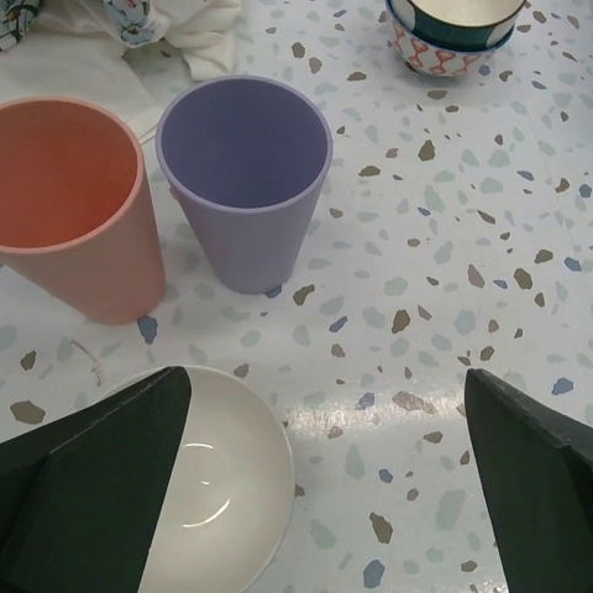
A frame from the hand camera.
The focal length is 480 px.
- To slide the orange cup seen at (x=50, y=190) away from the purple cup seen at (x=243, y=145), which way do I push it, left or right, from the camera's view?
= left
- To shift the view from the purple cup seen at (x=243, y=145) toward the orange cup seen at (x=50, y=190), should the camera pan right or left?
= left
